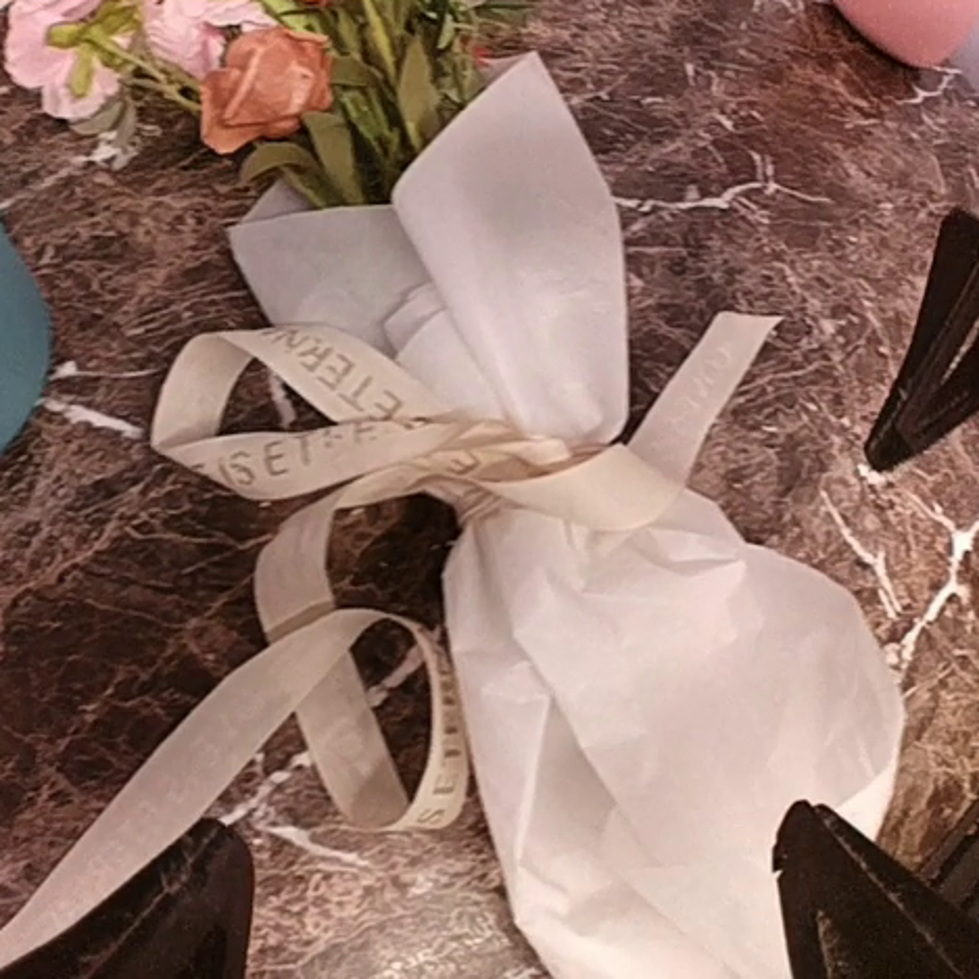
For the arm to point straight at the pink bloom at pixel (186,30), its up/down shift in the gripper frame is 6.3 inches up.
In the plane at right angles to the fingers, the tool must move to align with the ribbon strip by 1.2 inches left and 0.7 inches up.
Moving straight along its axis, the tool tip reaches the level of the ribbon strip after 4.6 inches.
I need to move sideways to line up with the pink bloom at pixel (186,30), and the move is 5.2 inches left.
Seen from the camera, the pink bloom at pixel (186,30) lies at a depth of 9.2 inches.
